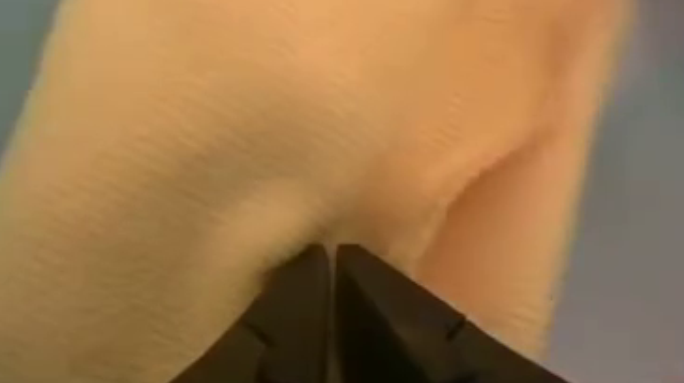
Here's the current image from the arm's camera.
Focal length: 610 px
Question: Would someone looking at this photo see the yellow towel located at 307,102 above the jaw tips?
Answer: Yes.

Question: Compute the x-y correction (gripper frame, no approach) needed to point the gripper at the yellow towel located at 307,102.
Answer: The gripper should go 4 millimeters to the left and 25 millimeters up.

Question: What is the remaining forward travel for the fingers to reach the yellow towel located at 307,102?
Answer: About 18 millimeters along the axis.

